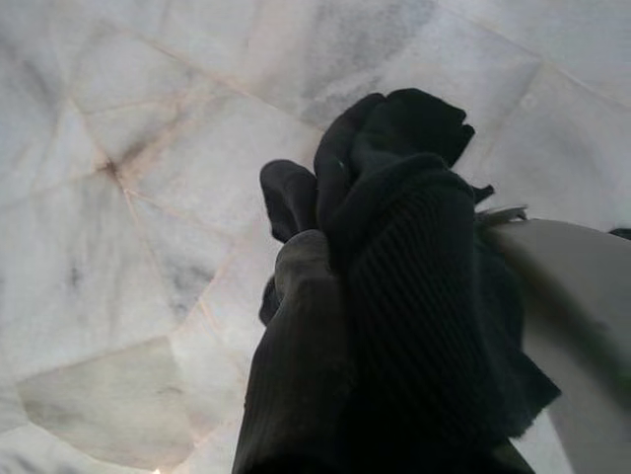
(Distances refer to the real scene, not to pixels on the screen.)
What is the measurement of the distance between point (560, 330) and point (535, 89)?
541mm

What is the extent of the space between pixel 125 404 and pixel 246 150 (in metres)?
0.509

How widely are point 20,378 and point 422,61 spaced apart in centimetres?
89.9

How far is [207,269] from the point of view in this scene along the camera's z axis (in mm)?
660

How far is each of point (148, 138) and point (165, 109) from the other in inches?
2.22

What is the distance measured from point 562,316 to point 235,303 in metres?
0.566

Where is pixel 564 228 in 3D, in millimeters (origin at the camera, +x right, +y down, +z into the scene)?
(129, -6, 203)

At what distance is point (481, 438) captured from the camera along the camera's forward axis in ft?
0.255

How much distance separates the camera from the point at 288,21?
59.8 cm

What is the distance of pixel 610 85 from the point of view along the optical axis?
55.3 centimetres

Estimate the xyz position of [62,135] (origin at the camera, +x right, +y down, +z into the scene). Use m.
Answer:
(-0.446, -0.185, 0.694)

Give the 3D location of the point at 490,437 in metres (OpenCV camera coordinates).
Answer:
(0.035, 0.039, 0.078)

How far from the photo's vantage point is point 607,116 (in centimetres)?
55.8

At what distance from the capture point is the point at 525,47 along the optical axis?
22.09 inches

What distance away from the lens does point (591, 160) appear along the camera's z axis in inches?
22.35

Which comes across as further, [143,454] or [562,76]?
[143,454]

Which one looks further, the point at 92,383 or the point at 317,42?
the point at 92,383

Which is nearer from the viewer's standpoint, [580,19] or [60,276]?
[580,19]

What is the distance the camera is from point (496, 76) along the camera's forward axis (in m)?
0.570

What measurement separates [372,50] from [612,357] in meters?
0.562

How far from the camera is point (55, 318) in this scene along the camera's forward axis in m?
0.709
